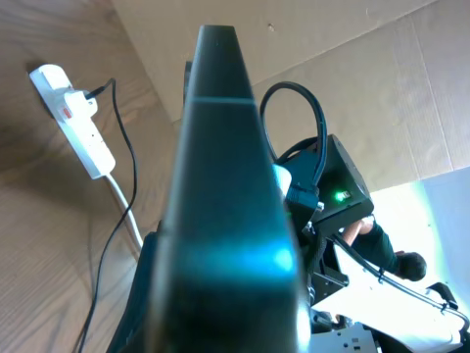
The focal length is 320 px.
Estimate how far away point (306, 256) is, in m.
0.28
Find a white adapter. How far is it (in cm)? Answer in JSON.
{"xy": [72, 108], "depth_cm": 50.8}
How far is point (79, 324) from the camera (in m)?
0.45
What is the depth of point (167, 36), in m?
0.87
